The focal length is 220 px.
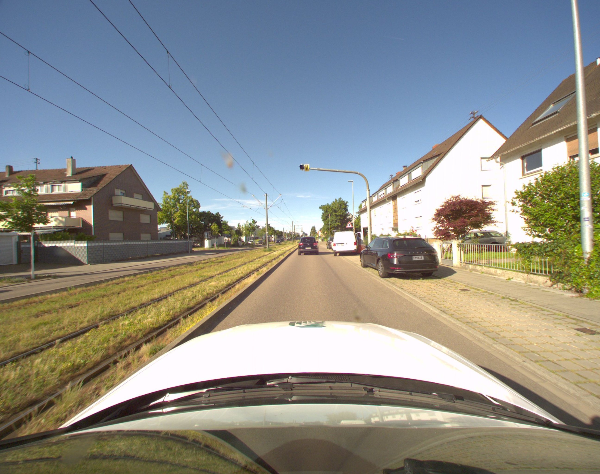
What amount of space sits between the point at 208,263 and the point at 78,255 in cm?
1129

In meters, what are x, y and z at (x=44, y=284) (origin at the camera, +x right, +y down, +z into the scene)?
(-10.89, 2.01, 9.40)

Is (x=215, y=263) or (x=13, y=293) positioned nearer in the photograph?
(x=13, y=293)

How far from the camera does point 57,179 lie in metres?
25.3

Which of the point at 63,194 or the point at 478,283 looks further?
the point at 63,194

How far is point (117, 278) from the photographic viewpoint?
31.8 feet

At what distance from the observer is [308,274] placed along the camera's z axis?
29.6ft

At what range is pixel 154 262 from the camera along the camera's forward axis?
18.6 metres

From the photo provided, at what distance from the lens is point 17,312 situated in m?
5.27

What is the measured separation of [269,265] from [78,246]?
16.4 metres

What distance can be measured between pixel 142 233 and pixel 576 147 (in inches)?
1544

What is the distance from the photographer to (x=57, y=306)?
18.7 feet

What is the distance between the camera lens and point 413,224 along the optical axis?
2566 cm

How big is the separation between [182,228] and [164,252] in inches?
906

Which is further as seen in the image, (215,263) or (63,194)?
(63,194)

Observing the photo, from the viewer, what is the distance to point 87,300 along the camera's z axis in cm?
602

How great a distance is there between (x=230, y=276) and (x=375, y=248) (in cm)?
588

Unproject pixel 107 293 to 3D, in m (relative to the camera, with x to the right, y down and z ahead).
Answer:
(-6.13, 1.79, 7.00)

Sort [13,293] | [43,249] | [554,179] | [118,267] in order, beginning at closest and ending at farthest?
[554,179] → [13,293] → [118,267] → [43,249]

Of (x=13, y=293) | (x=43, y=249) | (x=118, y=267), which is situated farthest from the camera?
(x=43, y=249)

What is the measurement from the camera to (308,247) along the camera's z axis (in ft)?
63.0

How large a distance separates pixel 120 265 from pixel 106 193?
15339 millimetres

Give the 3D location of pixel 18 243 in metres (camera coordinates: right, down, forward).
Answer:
(-20.97, 0.55, 16.49)
